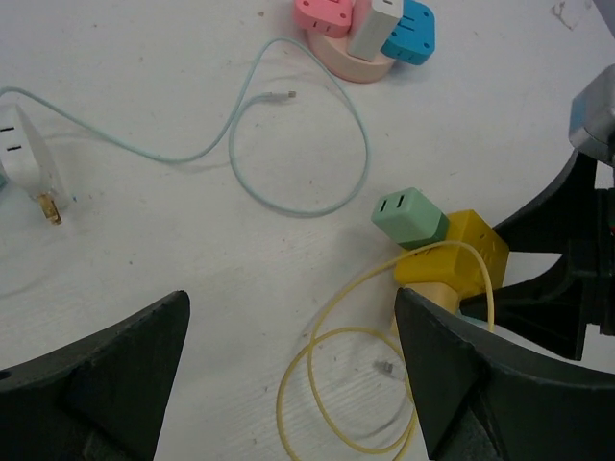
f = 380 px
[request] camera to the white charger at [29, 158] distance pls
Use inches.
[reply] The depth is 8.5 in.
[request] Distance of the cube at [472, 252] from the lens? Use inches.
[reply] 10.5 in.
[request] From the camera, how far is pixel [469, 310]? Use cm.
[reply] Close to 27.6 cm.
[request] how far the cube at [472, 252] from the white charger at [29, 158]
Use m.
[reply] 0.290 m or so.
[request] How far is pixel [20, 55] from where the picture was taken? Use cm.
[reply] That's 29.0 cm.
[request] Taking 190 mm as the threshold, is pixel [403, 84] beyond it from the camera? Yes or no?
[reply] Yes.
